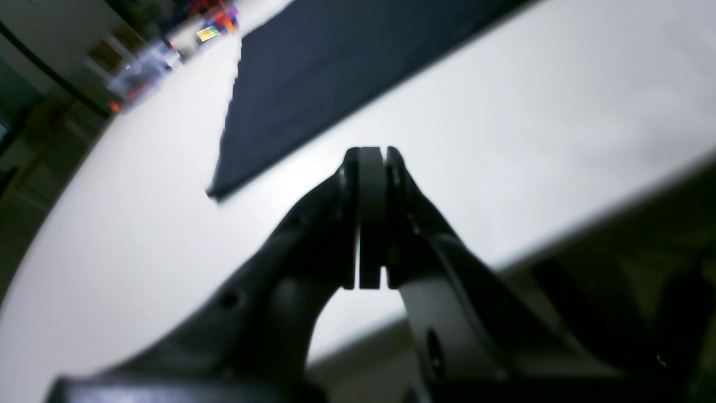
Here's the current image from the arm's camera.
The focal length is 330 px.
When you look at this picture and think about how far things are from the camera, which would you say is nearer, the spot at (254, 60) or the spot at (87, 302)? The spot at (87, 302)
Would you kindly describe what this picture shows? A black gripper is held above a white surface with a piece of dark fabric lying flat on it, and there is some blurry clutter in the background.
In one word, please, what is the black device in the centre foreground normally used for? Gripping
Is the separation between the T-shirt at (341, 58) and the camera under 20 cm? Return a boolean. False
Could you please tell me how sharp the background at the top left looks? Quite blurry
